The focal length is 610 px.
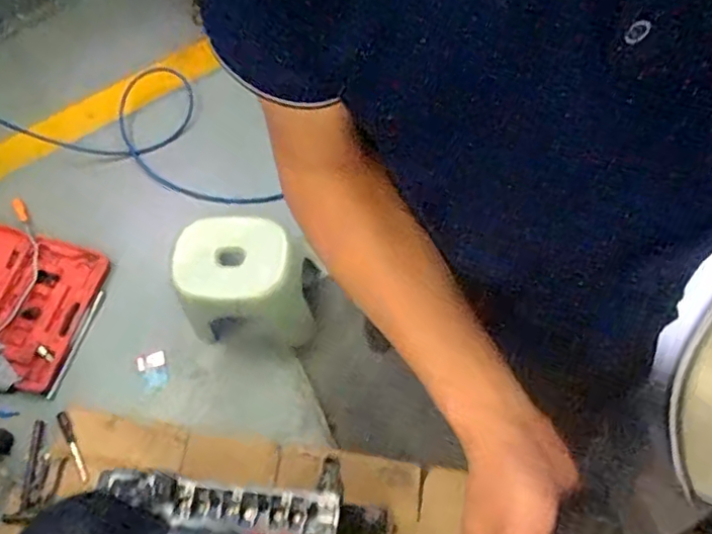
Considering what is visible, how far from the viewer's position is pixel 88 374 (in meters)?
1.644

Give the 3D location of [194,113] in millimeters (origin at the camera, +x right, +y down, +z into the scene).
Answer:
(-522, -496, 1981)

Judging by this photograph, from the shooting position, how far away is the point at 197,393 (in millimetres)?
1572

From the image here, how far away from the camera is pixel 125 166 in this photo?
190.4cm

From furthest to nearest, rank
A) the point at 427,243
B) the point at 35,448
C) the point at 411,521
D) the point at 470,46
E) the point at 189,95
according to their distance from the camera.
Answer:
the point at 189,95, the point at 35,448, the point at 411,521, the point at 470,46, the point at 427,243

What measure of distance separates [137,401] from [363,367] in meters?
0.617

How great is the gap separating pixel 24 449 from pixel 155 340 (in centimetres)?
42.1

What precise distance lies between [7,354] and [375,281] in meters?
1.529

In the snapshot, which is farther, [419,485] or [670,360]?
[419,485]

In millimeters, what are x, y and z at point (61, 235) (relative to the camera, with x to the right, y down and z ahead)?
(-866, -94, 1798)

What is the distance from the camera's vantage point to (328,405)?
1.557m

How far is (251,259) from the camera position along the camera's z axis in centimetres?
143.7

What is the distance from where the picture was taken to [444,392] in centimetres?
43.0

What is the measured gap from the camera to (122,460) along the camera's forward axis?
154.7cm

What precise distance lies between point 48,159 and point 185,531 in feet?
4.373

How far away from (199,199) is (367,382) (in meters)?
0.805

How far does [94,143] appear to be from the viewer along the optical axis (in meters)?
1.916

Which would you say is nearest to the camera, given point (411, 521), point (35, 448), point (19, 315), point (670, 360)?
point (670, 360)

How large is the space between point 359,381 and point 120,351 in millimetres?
668

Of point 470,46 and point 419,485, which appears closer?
point 470,46

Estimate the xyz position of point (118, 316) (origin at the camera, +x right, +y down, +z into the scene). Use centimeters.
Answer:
(-67.4, 13.9, 174.0)

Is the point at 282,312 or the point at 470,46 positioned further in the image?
the point at 282,312

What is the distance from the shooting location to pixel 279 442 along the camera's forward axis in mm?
1496
